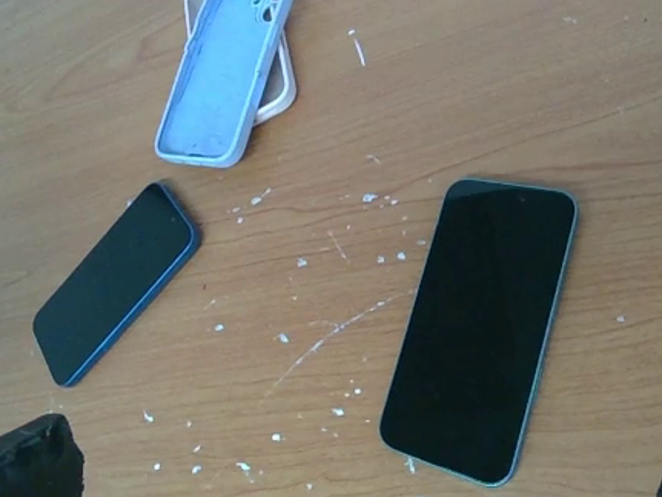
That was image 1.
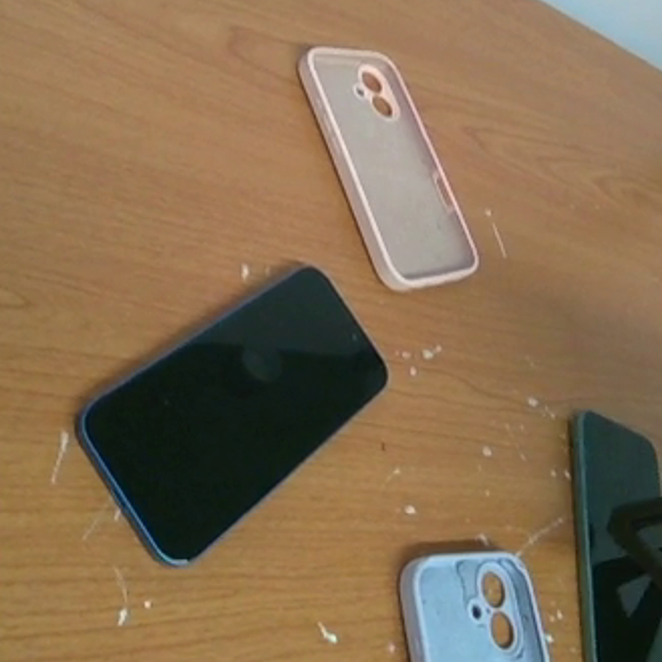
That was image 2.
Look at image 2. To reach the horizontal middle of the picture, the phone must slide right.
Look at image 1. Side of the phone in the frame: right.
